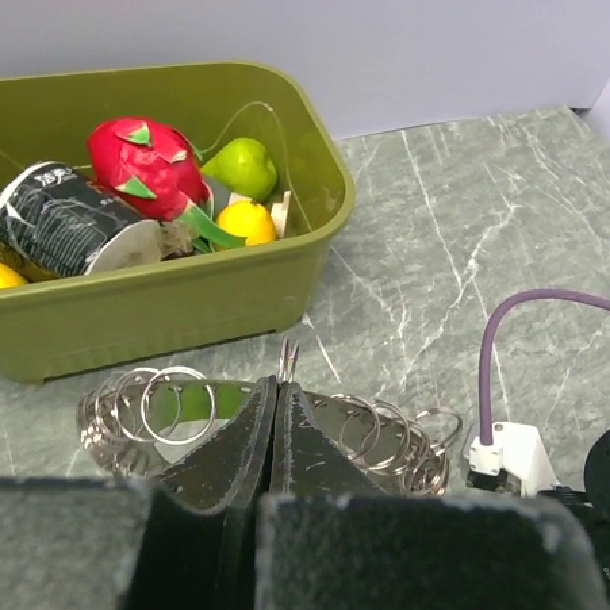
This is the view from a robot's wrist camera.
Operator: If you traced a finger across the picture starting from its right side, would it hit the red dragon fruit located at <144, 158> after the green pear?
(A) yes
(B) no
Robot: (A) yes
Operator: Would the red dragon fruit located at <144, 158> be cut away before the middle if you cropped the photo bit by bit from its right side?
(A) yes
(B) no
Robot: (B) no
